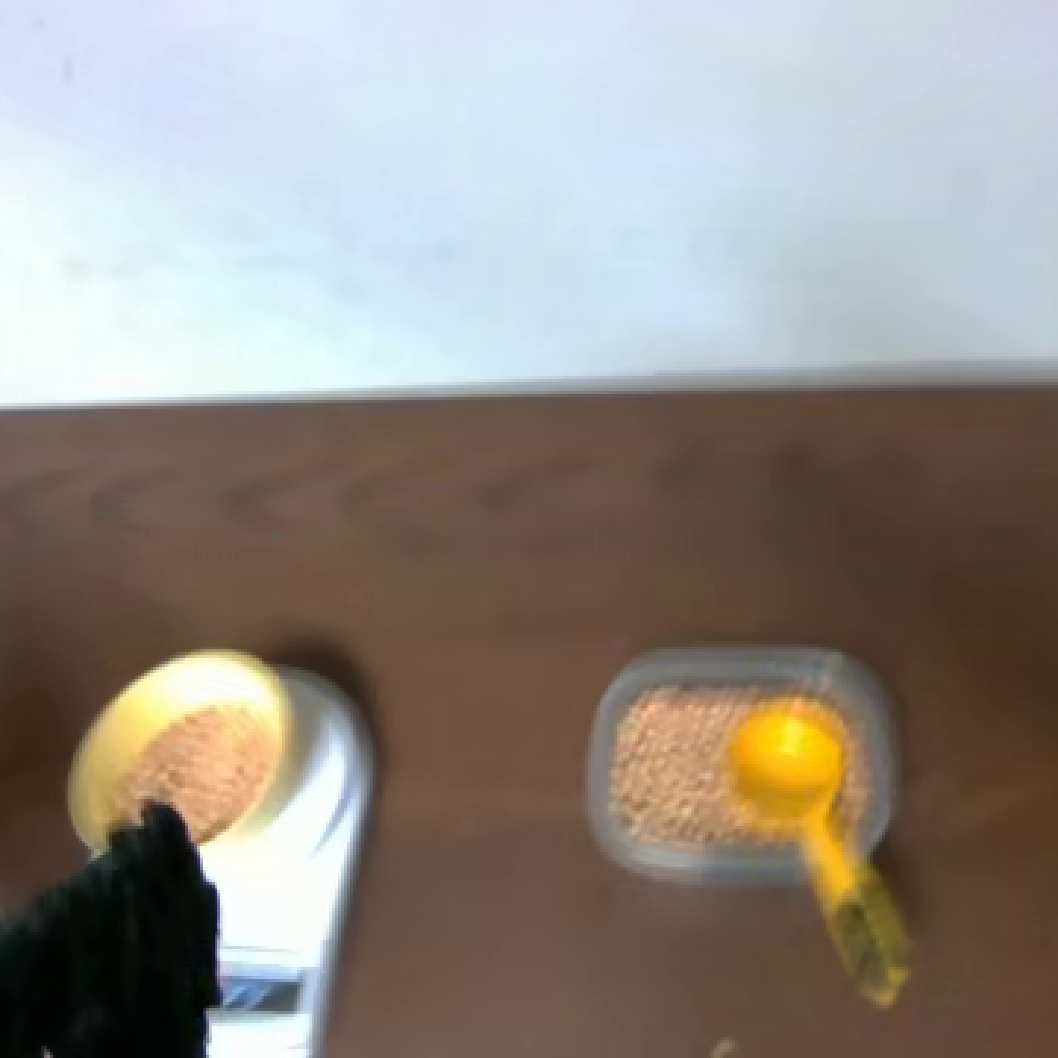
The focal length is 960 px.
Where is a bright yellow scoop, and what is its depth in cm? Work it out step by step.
Location: (789, 750)
Endpoints: (770, 709), (865, 993)
Span in the image = sqrt((865 - 770)**2 + (993 - 709)**2) = 299 px
True span ~ 15.9 cm
Depth = focal length * true span / span in the image = 960 * 15.9 / 299 = 51.1 cm
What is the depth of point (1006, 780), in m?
0.57
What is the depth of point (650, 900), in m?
0.55
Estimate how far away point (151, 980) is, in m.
0.09
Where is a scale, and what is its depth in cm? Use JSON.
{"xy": [280, 877], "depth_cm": 54.5}
